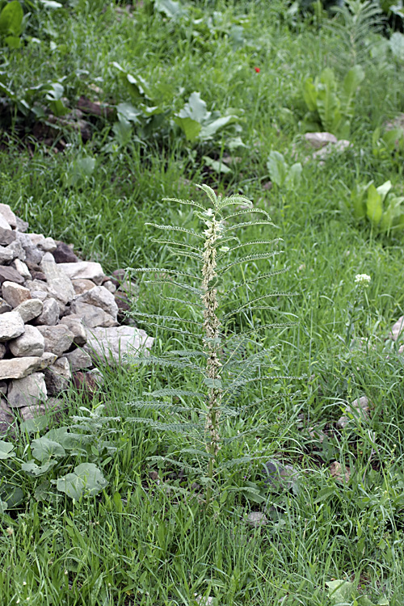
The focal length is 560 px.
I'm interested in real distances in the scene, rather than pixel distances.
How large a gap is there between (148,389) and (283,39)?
16.9 ft

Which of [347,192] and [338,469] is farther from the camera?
[347,192]

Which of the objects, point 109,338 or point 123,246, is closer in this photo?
point 109,338

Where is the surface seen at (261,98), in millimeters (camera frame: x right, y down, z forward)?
(539, -1853, 5109)

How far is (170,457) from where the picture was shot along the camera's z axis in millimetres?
2285

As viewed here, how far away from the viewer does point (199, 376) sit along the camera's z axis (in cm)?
269

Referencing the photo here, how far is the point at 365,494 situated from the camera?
212cm

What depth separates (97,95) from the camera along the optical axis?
452 centimetres

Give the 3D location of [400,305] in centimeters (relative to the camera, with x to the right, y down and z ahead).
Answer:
(116, 2, 330)

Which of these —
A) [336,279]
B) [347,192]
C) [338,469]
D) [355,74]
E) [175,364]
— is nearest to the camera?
[175,364]

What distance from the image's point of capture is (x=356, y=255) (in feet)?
11.8

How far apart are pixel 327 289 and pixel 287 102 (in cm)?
266

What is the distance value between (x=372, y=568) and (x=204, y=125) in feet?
11.0

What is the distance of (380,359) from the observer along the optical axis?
2684 millimetres

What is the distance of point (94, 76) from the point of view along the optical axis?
179 inches

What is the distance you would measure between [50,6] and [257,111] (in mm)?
2134

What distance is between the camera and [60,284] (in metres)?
2.89

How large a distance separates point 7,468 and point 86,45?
3.82 meters

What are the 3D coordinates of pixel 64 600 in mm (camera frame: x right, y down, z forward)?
(-422, 912, 1724)

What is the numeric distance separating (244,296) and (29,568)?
5.90ft

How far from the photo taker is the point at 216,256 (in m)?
1.92

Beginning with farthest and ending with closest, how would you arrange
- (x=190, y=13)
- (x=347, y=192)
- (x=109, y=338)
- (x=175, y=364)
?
(x=190, y=13) > (x=347, y=192) > (x=109, y=338) > (x=175, y=364)
